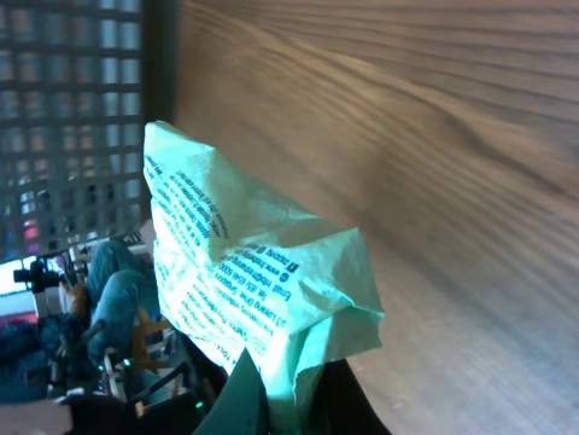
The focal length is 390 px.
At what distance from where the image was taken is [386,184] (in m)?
0.202

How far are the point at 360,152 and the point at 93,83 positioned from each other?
33.6 cm

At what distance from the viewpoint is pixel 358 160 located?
21.7 centimetres

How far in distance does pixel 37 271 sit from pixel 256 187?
230.2cm

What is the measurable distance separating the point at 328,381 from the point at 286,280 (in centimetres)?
2.1

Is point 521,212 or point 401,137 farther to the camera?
point 401,137

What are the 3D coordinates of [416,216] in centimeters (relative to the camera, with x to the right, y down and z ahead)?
(6.2, 0.0, 18.7)

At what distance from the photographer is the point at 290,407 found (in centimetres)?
7.3

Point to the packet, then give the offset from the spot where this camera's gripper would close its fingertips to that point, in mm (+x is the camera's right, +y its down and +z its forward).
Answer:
[245,272], offset (-13, -22, -8)

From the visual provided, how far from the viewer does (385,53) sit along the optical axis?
19.2cm

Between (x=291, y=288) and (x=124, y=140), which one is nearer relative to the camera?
(x=291, y=288)

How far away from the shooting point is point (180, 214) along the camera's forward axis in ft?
0.347

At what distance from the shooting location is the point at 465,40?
0.511 ft

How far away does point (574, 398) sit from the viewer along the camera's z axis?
137mm

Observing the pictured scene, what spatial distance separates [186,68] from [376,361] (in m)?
0.359

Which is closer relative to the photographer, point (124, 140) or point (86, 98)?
point (86, 98)

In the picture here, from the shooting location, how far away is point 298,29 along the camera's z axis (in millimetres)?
249

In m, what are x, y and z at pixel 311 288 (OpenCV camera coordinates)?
(0.005, 0.014, 0.079)
